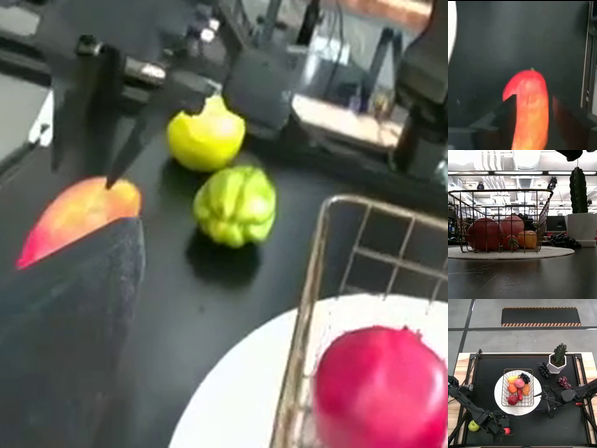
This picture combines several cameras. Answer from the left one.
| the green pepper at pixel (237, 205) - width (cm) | 6.5 |
